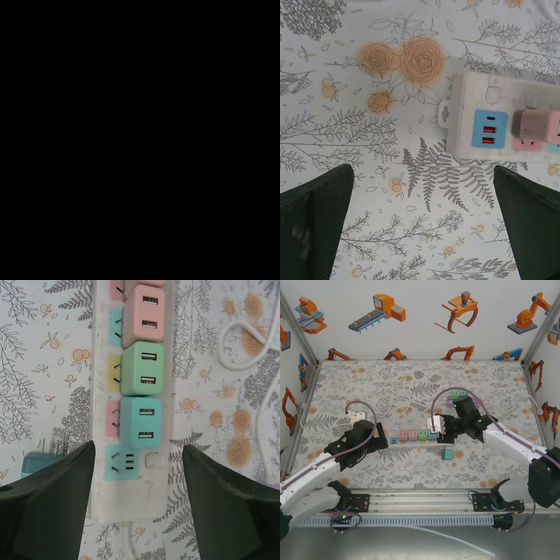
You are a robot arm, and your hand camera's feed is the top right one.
Query: Hey, is the hand aimed at the pink plug at (x=551, y=128) to within about 5 centimeters? True or false?
Result: False
Query: Tell me whether the jaws would still fall short of the pink plug at (x=551, y=128) once pushed 7 centimeters along their axis. True or false?
Result: False
